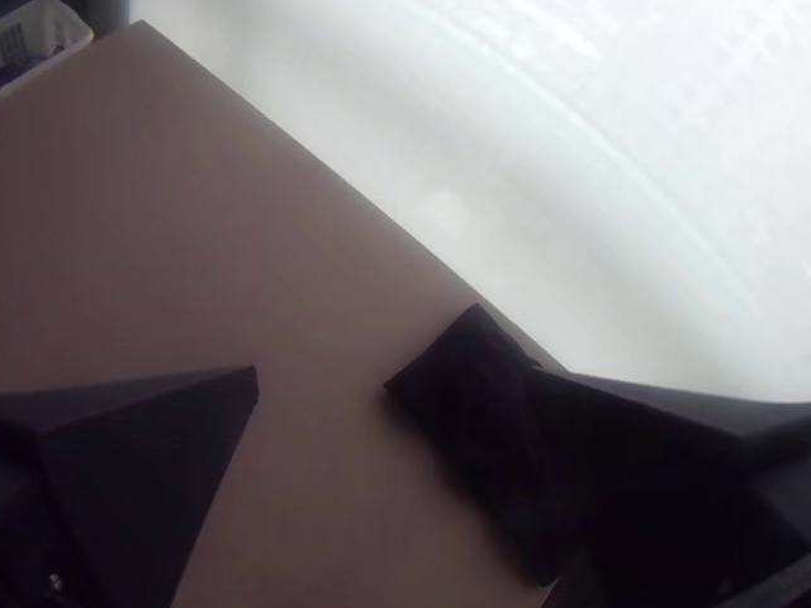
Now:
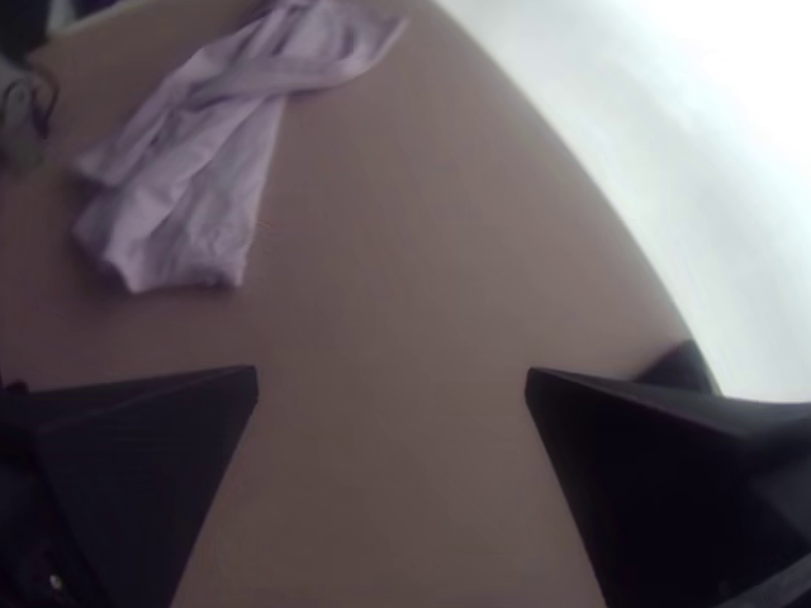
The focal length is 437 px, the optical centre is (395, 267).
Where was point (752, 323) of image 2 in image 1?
[552, 267]
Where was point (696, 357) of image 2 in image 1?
[485, 319]
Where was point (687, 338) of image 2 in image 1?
[477, 302]
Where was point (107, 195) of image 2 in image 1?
out of view
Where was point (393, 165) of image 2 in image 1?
[168, 232]
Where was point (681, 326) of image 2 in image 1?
[472, 294]
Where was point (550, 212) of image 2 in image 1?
[313, 230]
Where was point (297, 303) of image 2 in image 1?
[118, 373]
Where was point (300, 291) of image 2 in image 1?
[118, 363]
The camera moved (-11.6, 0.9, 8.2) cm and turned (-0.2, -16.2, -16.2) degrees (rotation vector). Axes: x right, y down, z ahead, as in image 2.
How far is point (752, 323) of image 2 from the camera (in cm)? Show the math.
Match in image 1: (552, 267)
Lens distortion: too large to triangulate
Depth ≈ 47.5 cm
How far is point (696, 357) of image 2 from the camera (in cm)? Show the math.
Match in image 1: (485, 319)
Lens distortion: too large to triangulate
Depth ≈ 42.1 cm
